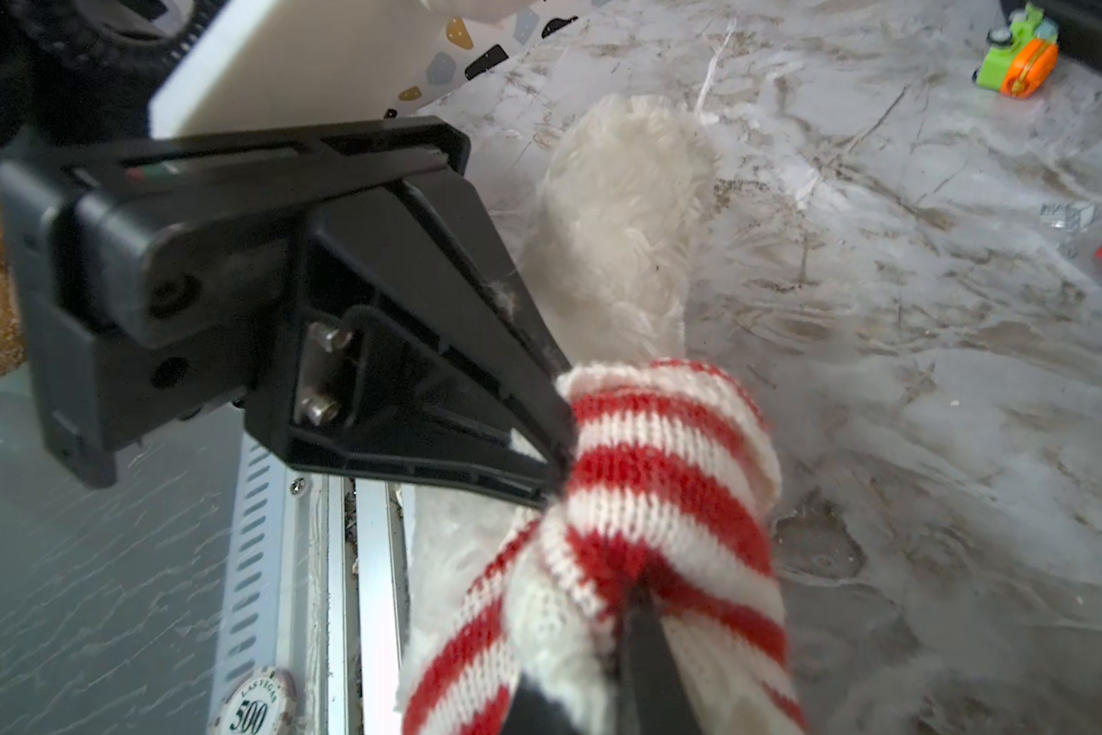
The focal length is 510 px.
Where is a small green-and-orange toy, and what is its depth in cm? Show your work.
Location: (1022, 52)
Endpoints: (1006, 95), (1035, 6)
Apparent span = sqrt((1035 - 1006)**2 + (95 - 6)**2) = 94 px
Real span ~ 5.5 cm
Depth = focal length * real span / apparent span = 510 * 5.5 / 94 = 29.8 cm
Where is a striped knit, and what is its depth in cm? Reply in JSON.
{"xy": [673, 486], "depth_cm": 8.8}
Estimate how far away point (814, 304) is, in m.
0.284
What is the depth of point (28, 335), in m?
0.087
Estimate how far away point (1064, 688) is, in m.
0.175
